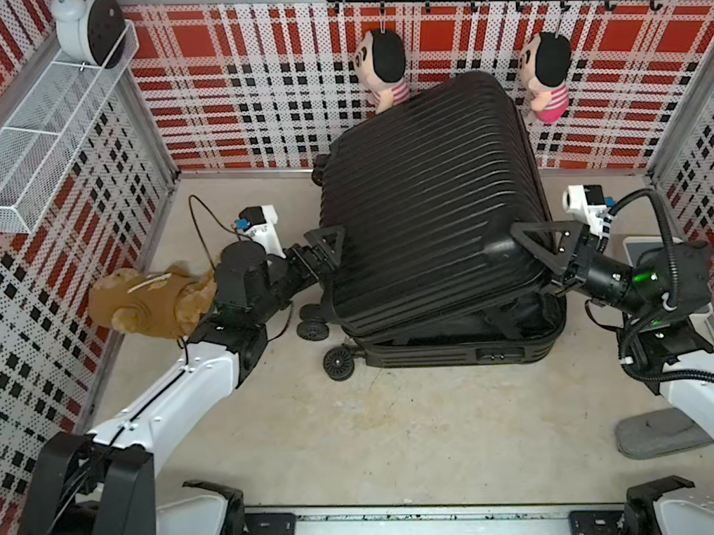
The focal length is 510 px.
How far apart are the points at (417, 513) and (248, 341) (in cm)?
39.6
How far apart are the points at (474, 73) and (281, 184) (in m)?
0.565
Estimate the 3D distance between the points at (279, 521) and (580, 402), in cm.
52.5
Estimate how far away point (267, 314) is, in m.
0.702
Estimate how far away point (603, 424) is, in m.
0.867
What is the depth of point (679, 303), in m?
0.548
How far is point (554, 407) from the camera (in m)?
0.882
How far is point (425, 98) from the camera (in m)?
0.901
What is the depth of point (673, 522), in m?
0.613
